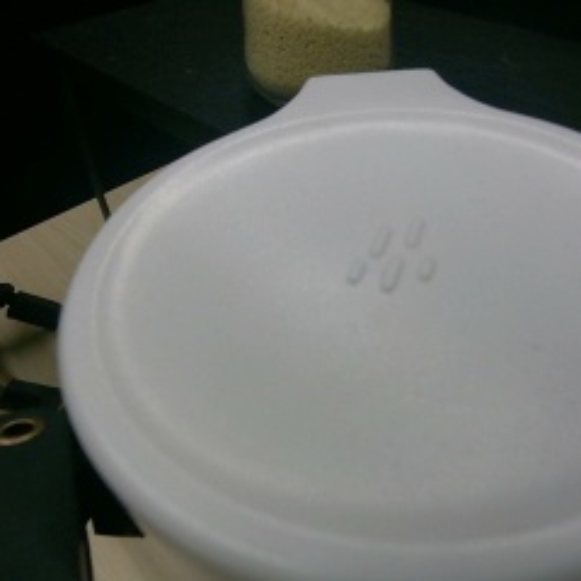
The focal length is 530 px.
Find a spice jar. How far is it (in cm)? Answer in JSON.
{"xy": [311, 37], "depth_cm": 19.5}
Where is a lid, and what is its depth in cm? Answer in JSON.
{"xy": [422, 352], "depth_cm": 7.0}
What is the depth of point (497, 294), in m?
0.075
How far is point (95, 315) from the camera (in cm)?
7.7
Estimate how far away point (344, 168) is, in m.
0.093
